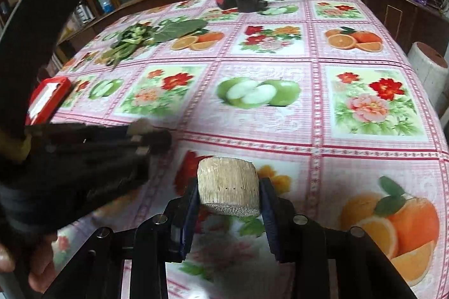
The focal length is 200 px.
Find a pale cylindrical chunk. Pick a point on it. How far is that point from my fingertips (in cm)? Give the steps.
Where the fingertips would meet: pixel (228, 186), depth ≈ 12.9 cm
Pale cylindrical chunk: pixel (228, 182), depth ≈ 9.8 cm
Ahead = object depth − fingertip depth = 9.8 − 12.9 = -3.1 cm
Right of the fingertips ≈ -0.1 cm
Down from the fingertips ≈ -1.1 cm
Distance = √(ahead² + right² + down²) = √((-3.1)² + (-0.1)² + (-1.1)²) = 3.3 cm
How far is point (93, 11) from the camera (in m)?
1.122
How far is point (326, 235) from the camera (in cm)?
6.8
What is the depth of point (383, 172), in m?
0.105
